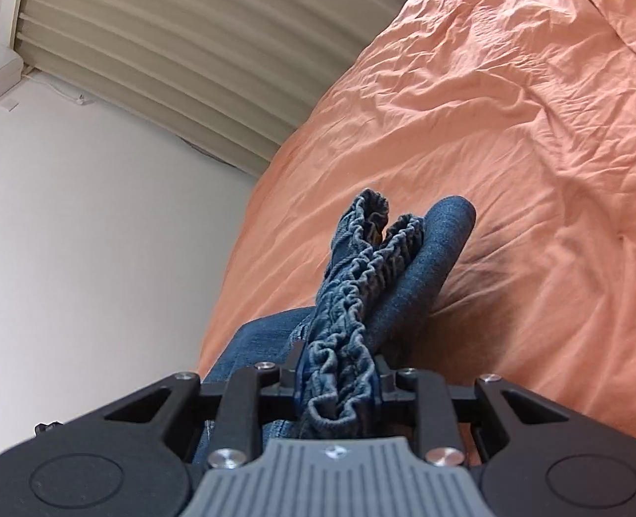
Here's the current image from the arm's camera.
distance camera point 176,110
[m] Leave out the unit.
1.718

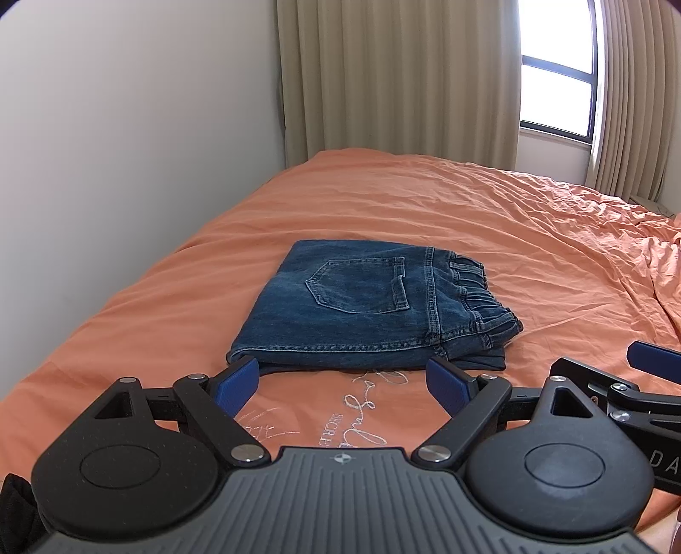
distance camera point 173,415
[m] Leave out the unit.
0.086

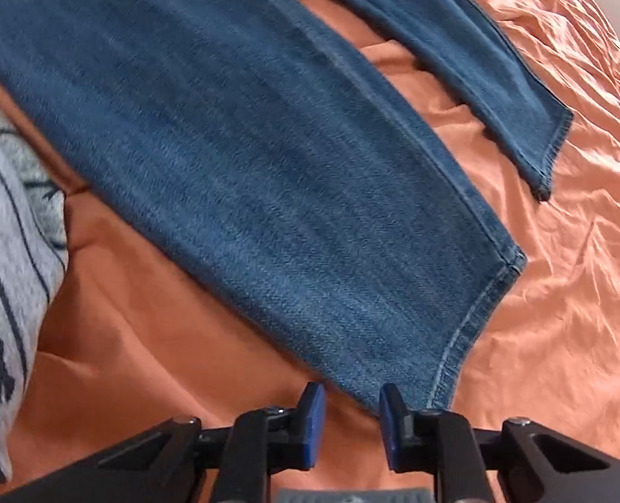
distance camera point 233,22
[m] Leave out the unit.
0.237

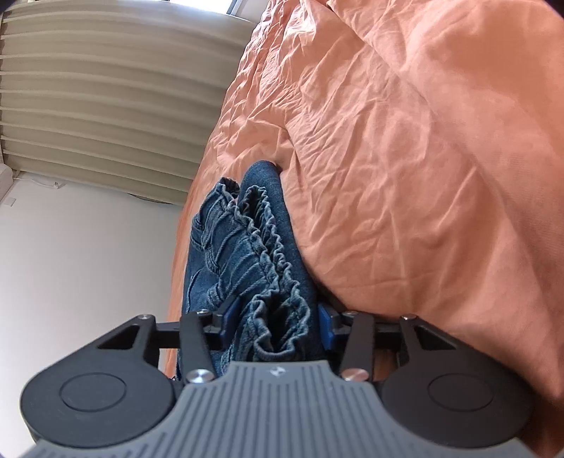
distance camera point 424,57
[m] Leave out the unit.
0.067

